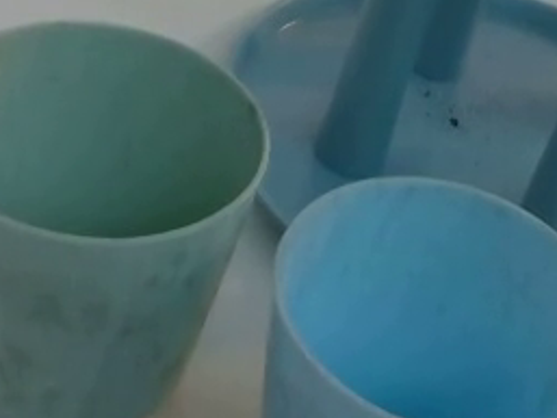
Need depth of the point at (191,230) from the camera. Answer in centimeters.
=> About 29.7 cm
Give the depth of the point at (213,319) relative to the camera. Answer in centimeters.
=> About 39.4 cm
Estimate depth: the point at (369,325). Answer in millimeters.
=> About 333 mm
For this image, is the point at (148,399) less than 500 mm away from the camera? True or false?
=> True
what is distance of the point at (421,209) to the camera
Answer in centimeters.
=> About 32.1 cm
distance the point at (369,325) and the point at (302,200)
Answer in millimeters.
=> About 102 mm
